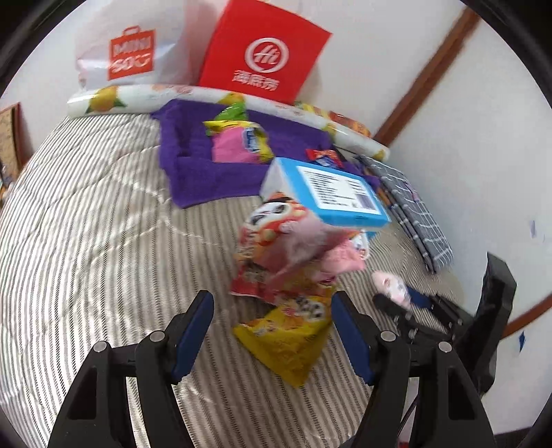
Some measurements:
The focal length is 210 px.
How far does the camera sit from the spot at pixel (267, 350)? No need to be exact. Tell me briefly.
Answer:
The depth of the spot at pixel (267, 350) is 6 inches.
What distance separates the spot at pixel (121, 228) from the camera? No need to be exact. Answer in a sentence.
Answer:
The distance between the lens and the spot at pixel (121, 228) is 6 inches.
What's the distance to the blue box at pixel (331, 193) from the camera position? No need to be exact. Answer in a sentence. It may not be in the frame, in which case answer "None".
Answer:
Seen from the camera, the blue box at pixel (331, 193) lies at a depth of 9 inches.
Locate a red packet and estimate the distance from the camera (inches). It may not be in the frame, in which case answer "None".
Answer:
(266, 248), 6 inches
